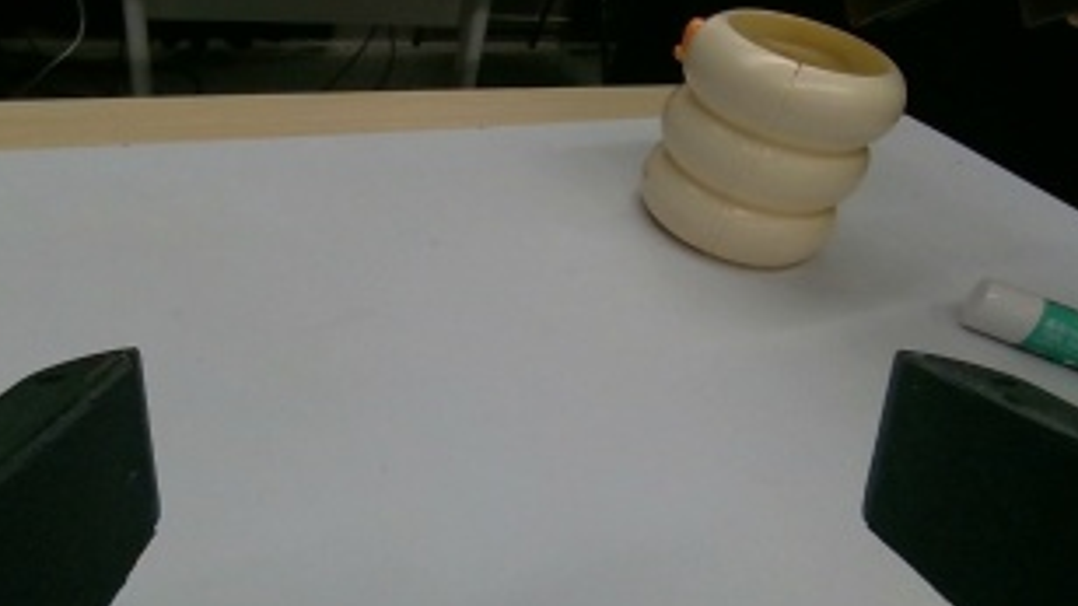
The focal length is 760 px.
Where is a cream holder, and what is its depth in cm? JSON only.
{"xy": [785, 103], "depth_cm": 32.7}
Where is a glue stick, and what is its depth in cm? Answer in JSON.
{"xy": [1072, 338], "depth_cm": 35.5}
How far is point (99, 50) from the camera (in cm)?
169.1
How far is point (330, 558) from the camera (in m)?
0.221
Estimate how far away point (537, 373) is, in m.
0.299
